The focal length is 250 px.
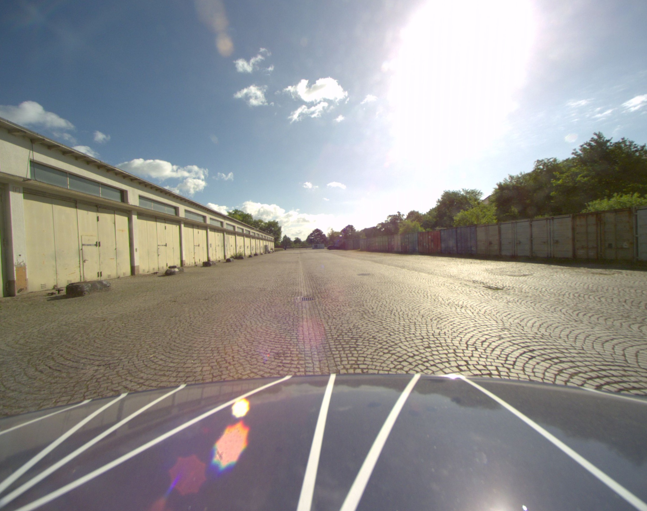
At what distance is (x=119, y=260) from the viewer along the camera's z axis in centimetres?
1369

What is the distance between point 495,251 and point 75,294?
23.4m

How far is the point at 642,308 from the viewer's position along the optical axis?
5.30 m

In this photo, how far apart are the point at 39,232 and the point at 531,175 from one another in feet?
166

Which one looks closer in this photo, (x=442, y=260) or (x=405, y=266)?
(x=405, y=266)

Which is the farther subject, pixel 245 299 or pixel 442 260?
pixel 442 260

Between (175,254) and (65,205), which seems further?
(175,254)

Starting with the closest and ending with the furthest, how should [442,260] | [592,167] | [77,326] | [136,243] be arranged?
[77,326], [136,243], [442,260], [592,167]

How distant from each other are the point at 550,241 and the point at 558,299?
10.8 m

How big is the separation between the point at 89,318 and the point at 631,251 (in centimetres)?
2014

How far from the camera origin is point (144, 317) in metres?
6.43

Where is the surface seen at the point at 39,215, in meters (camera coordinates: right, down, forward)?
(-10.47, -1.48, 9.69)

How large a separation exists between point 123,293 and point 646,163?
1683 inches

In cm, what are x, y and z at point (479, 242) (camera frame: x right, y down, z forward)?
(1289, -107, 1999)

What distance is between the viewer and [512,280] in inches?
379

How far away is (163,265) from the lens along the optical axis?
705 inches

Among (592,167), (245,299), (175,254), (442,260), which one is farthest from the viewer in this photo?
(592,167)

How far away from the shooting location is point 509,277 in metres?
10.2

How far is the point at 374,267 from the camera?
17.1 metres

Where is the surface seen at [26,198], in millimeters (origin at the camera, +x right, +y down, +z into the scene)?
(-10451, -2032, 9231)

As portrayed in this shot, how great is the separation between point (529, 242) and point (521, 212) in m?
35.1

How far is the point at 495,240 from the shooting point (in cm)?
1841

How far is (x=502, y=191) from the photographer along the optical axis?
41.6 meters
